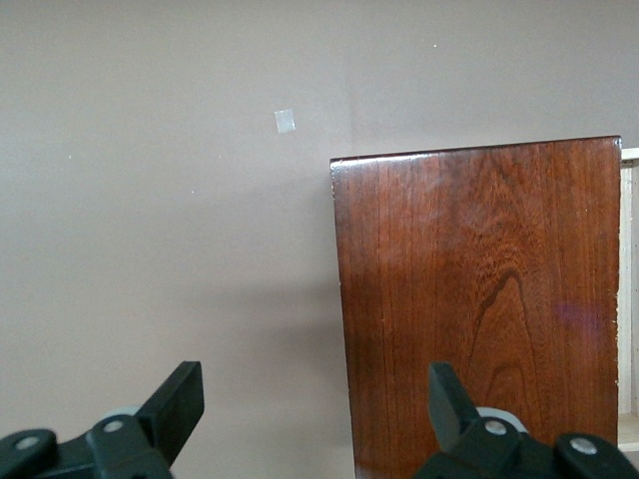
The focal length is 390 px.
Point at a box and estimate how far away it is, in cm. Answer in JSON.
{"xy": [479, 298], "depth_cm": 35.7}
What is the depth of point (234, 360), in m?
0.582
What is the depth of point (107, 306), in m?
0.576
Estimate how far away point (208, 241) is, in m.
0.560
